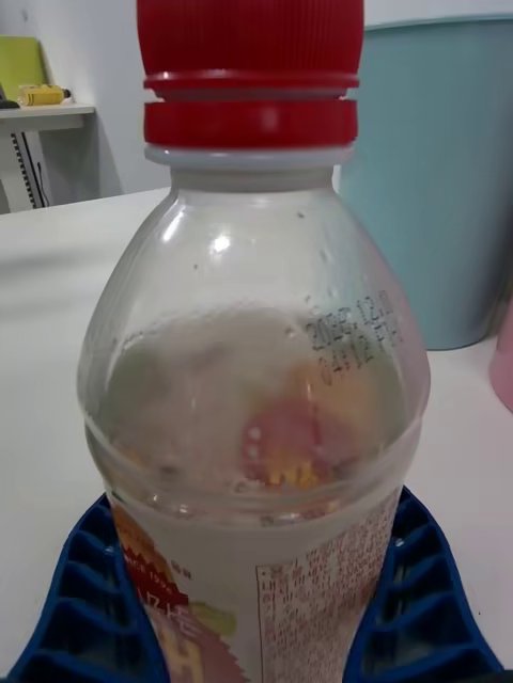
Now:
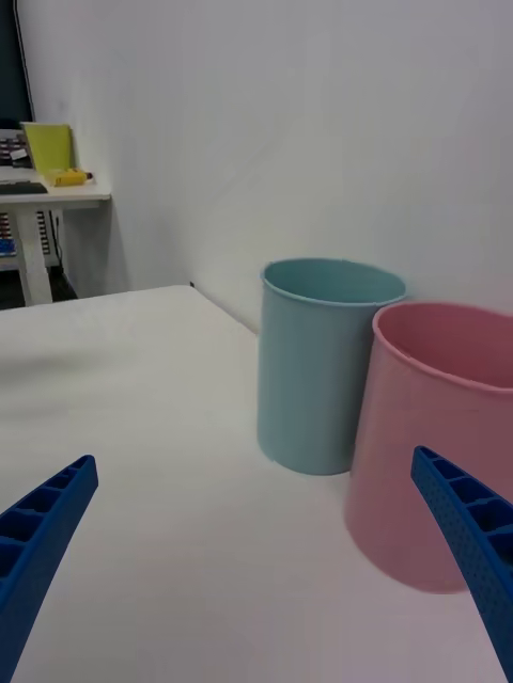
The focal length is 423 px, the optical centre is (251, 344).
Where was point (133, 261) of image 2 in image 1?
[127, 183]
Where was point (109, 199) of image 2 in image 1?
[93, 112]
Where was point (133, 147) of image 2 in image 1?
[114, 30]
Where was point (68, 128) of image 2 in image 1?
[36, 42]
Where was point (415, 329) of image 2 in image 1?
out of view
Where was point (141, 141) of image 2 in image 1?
[124, 16]
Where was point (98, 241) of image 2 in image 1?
[85, 173]
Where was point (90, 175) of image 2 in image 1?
[67, 93]
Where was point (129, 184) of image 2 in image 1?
[115, 83]
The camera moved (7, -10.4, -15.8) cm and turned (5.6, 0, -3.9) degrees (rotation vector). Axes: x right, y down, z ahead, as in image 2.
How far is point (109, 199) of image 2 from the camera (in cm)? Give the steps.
Same point in image 1: (93, 112)
Lens distortion: small
Corrected for the turn = (93, 112) rotated by (-5.6, 0, 3.9) degrees = (115, 154)
Parallax in y = 154 - 199 = -45 px
Pixels from centre = 154 - 344 = -190 px
Depth = (focal length · move down - pixels from centre · move ahead) / parallax = (423 · (-10.4) - (-190) · (-15.8)) / (-45) = (-4399.2 - 3002) / (-45) = -7401.2 / (-45) = 164.5 cm
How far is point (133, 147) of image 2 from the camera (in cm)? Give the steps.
Same point in image 1: (114, 30)
Lens distortion: too large to triangulate
Estimated depth ≈ 127.1 cm
